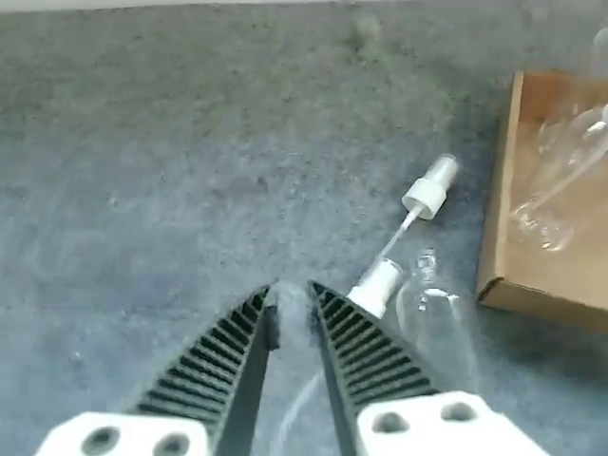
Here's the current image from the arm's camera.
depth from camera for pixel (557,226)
266 millimetres
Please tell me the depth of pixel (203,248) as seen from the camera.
284 millimetres
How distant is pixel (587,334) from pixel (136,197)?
296 millimetres
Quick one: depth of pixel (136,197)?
309 millimetres
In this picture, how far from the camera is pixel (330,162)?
305 millimetres
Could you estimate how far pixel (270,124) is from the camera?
326 millimetres
